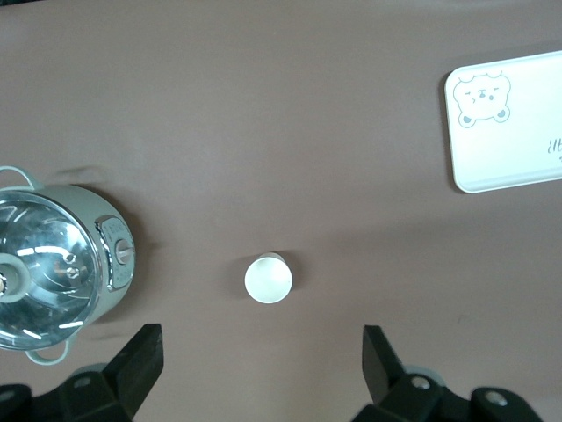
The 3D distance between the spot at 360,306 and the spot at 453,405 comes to 22.2 inches.
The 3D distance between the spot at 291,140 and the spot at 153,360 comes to 20.1 inches.
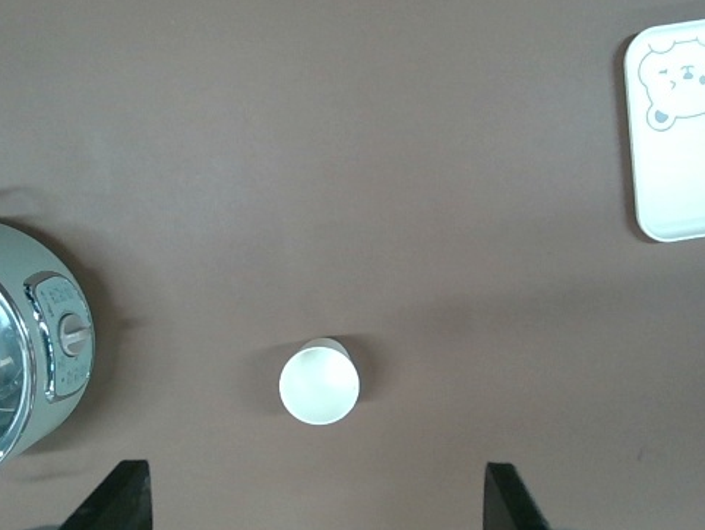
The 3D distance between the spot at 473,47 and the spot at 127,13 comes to 14.1 inches.
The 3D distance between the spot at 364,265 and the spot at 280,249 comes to 3.7 inches.
